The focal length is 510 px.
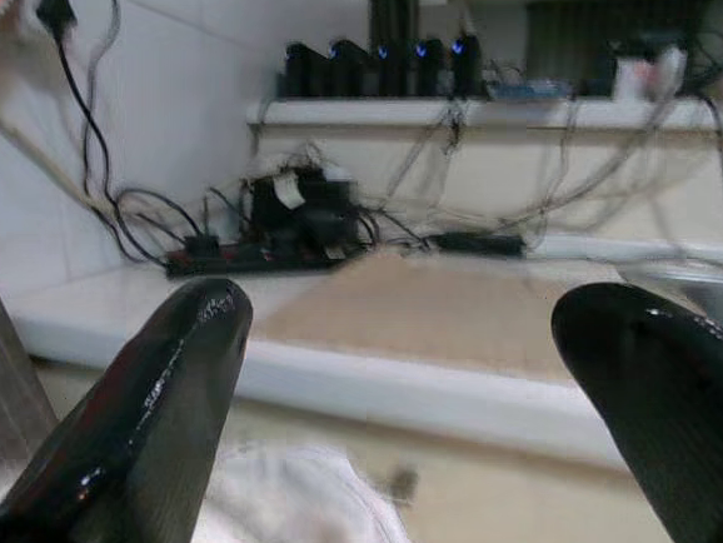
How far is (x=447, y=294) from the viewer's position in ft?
1.803

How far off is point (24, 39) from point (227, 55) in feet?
1.128

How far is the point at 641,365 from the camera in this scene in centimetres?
7.8

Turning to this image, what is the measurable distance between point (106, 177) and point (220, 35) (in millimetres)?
315

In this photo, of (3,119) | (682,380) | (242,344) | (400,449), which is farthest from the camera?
(3,119)

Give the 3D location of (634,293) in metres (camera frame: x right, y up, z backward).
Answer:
(0.047, -0.004, -0.086)

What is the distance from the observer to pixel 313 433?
1.312ft

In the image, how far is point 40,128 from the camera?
0.537 m

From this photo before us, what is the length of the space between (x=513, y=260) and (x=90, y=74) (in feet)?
1.971

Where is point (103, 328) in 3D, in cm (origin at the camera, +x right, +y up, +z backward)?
(-22.3, -4.9, -43.6)

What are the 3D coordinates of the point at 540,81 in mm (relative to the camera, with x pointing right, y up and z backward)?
(256, 271, -726)

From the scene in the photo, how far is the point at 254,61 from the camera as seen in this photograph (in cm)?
87.0

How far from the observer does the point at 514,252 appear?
30.08 inches

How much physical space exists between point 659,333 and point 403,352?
326 millimetres

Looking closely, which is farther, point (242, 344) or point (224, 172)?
point (224, 172)

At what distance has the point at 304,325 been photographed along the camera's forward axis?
45.0 cm

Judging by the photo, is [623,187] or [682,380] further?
[623,187]

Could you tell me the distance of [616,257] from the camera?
752 millimetres

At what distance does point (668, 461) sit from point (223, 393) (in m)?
0.071

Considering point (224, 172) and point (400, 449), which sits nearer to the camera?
point (400, 449)

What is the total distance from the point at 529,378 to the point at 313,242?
382 millimetres

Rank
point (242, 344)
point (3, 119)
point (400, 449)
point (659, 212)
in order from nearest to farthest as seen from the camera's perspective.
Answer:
point (242, 344) → point (400, 449) → point (3, 119) → point (659, 212)

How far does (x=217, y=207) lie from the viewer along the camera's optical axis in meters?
0.814
